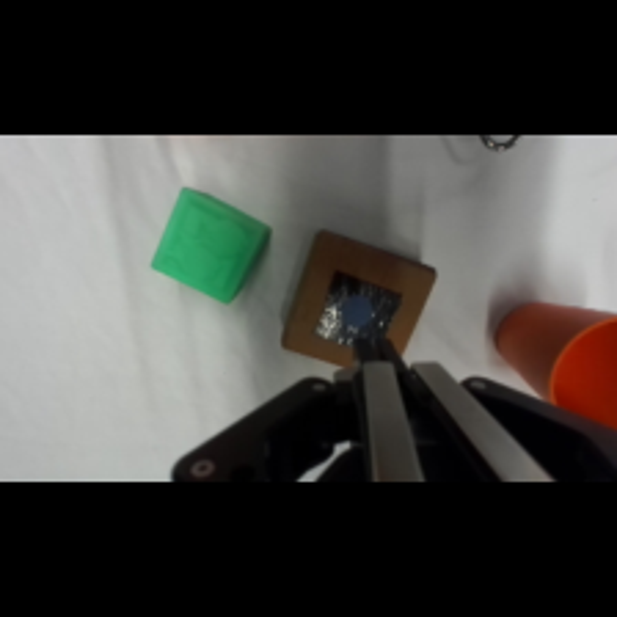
Prompt: Which sideways nudge to the green block at 207,246 is the risky one with the brown block at 331,254 nearby, left or right from the camera's view?
[A] left [B] right
Response: B

Prompt: Which appears later when sweeping across the photo from right to left, the green block at 207,246 or the brown block at 331,254?
[A] the green block [B] the brown block
Response: A

